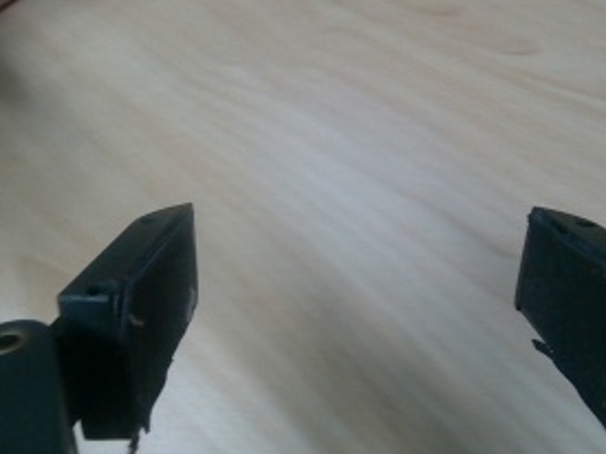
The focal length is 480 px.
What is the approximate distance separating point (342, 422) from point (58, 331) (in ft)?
0.359

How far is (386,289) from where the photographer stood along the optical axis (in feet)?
0.570

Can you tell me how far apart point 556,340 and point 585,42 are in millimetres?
181

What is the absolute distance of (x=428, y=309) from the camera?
16.9cm

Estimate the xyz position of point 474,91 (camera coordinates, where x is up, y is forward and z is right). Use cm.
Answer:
(6.0, 20.7, 7.6)

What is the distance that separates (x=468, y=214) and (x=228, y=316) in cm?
9.8

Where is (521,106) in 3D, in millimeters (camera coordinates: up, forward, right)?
(51, 200, 93)

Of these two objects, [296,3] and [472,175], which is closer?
[472,175]

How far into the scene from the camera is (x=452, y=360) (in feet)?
0.524

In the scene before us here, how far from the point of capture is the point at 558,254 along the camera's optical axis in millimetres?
85

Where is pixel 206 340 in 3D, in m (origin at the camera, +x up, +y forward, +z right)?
(-0.041, 0.175, -0.035)

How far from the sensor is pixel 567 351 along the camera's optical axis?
0.085m

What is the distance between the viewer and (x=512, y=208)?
181mm

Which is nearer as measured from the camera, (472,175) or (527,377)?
(527,377)

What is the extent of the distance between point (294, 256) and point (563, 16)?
0.560 ft

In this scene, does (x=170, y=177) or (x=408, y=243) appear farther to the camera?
(x=170, y=177)

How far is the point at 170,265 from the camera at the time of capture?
88 millimetres

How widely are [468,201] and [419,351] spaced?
0.062 m

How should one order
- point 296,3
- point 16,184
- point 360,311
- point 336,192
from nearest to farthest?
point 360,311 < point 336,192 < point 16,184 < point 296,3

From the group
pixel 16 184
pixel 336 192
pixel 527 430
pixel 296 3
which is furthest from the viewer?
pixel 296 3

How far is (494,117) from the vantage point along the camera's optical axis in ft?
0.656

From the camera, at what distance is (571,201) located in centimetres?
17.9

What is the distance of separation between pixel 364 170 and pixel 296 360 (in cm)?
8.1
